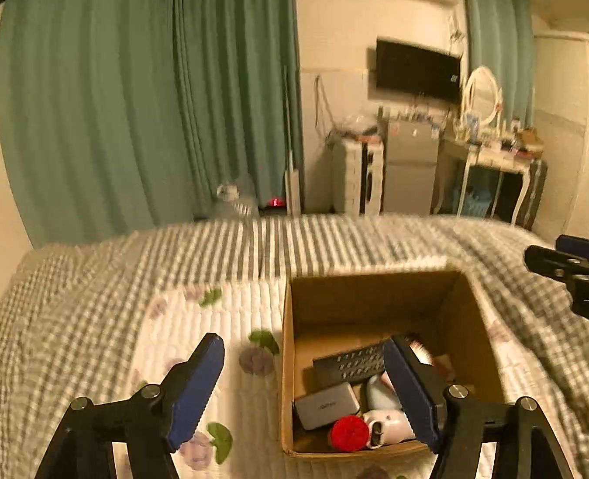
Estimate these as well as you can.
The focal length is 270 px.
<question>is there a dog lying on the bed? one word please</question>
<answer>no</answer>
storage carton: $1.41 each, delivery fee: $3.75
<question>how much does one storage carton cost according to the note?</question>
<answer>$1.41 each</answer>
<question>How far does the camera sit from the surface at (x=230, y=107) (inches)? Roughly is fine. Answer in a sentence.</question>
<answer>The surface at (x=230, y=107) appears at a camera distance of 75 inches.</answer>
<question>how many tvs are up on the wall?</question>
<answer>there's one tv on the wall.</answer>
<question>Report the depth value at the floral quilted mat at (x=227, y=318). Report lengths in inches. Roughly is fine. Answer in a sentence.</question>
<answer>The camera sees the floral quilted mat at (x=227, y=318) at a depth of 15 inches.</answer>
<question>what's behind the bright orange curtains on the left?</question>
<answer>the curtains on the left are actually green, and you can't see what's behind them.</answer>
